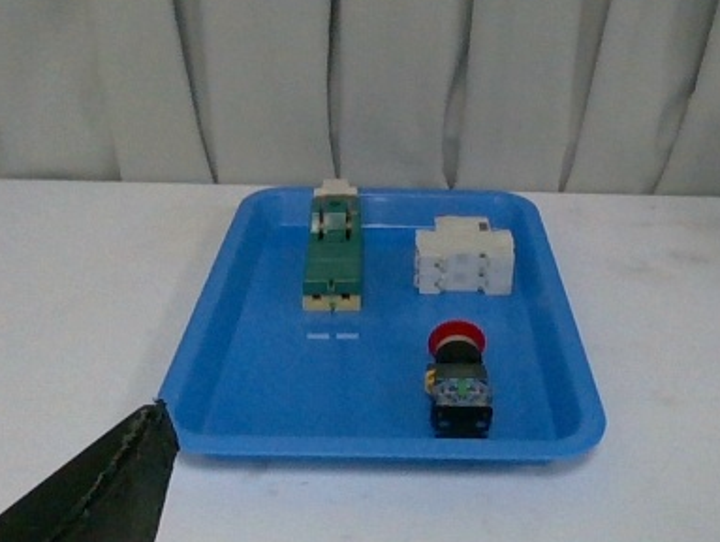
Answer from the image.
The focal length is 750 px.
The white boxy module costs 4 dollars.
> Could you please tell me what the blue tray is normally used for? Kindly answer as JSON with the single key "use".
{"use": "holding and carrying small items"}
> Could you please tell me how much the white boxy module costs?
4 dollars
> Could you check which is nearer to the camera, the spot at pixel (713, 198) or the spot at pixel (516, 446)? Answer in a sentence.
From the camera's viewpoint, the closer of the spot at pixel (713, 198) and the spot at pixel (516, 446) is the spot at pixel (516, 446).
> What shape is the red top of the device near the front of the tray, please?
Round, like a mushroom cap
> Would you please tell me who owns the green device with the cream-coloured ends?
I'm sorry, but the photo doesn't show who owns it.
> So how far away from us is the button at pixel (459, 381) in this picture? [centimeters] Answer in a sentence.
The image puts the button at pixel (459, 381) at a depth of 46.0 cm.
